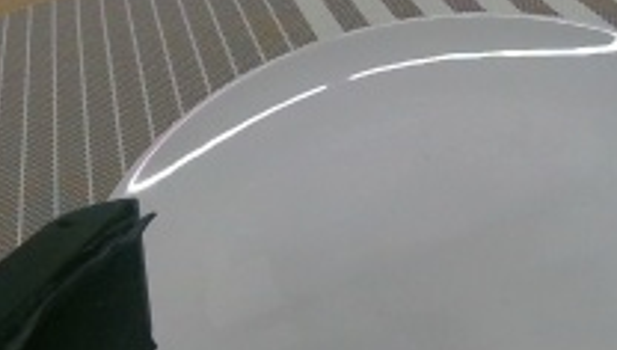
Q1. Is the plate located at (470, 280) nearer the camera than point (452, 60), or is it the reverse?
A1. The plate located at (470, 280).

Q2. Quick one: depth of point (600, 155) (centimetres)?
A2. 18.7 centimetres.

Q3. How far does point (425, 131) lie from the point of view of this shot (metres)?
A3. 0.210 metres.

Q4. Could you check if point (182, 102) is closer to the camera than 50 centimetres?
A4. Yes.

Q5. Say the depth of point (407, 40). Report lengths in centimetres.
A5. 23.1 centimetres.

